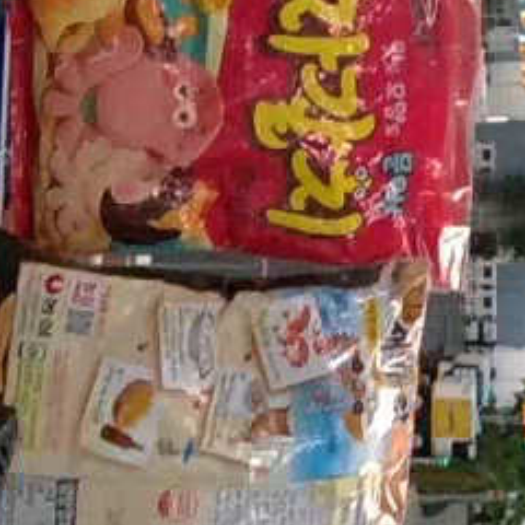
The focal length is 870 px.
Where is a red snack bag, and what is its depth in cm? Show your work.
Pixel: (259, 95)
Edge pixels: (19, 97), (469, 101)
Size in the image = sqrt((469 - 19)**2 + (101 - 97)**2) = 450 px
Actual size ~ 21.1 cm
Distance from the camera = focal length * actual size / size in the image = 870 * 21.1 / 450 = 40.8 cm
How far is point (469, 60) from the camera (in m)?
0.421
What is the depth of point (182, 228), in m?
0.399
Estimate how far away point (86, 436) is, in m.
0.359
